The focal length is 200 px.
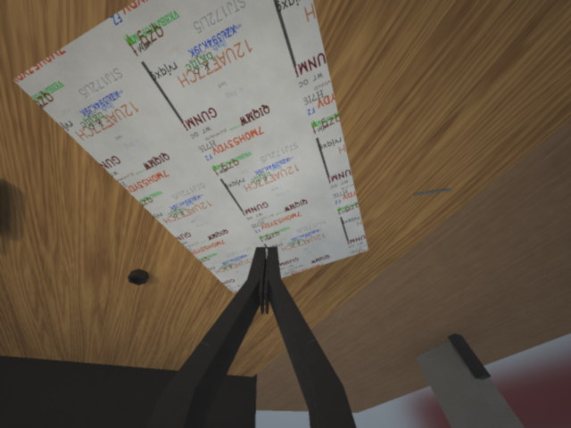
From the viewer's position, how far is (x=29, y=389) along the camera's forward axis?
0.363 m

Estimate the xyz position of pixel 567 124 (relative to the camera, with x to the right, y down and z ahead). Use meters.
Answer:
(1.286, -0.408, 0.931)

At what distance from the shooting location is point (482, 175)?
0.222 meters

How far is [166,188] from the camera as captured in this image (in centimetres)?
20.2

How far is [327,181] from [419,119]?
0.095 meters

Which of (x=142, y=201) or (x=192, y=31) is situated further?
(x=142, y=201)

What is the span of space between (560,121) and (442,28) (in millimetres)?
162

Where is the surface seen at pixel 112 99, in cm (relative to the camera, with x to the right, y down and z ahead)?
(-13.1, -8.7, 15.5)

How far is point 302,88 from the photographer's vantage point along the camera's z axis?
6.31 inches

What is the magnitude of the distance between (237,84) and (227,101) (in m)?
0.015

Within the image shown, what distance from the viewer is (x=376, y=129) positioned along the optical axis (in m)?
0.184

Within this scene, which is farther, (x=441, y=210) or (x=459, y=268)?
(x=459, y=268)

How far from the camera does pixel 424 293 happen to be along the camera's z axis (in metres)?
1.720

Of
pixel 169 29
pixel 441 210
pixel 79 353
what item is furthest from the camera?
pixel 79 353

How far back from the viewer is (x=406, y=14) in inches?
5.49

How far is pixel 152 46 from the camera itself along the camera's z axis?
13.9 centimetres

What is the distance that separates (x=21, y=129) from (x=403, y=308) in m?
2.295
